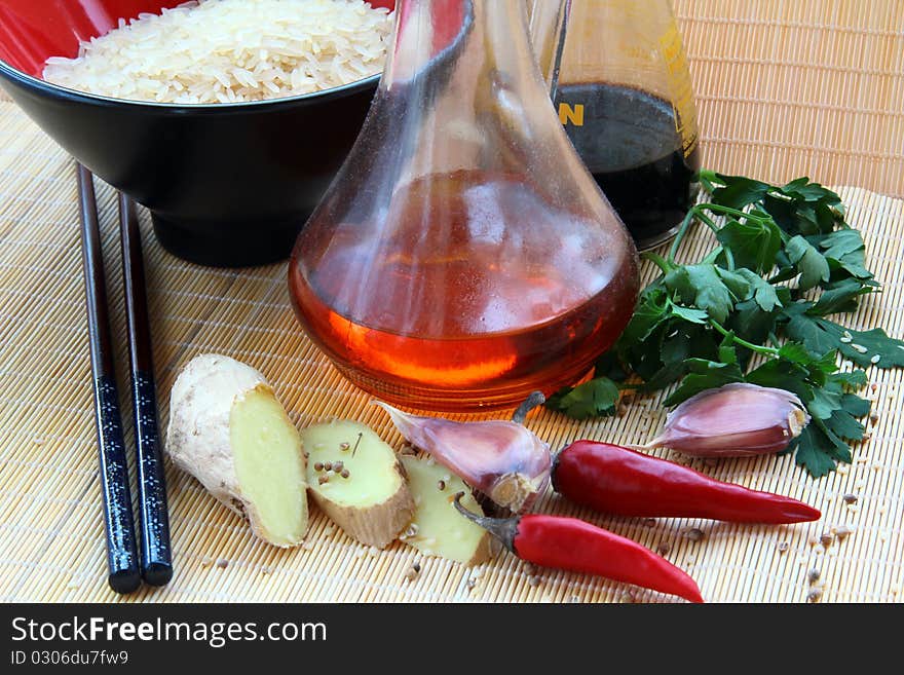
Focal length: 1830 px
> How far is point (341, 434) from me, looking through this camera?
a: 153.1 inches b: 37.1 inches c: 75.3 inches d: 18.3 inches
d
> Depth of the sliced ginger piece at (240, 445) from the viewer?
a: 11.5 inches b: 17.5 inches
b
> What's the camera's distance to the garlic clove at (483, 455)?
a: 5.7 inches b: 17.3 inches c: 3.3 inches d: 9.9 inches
b
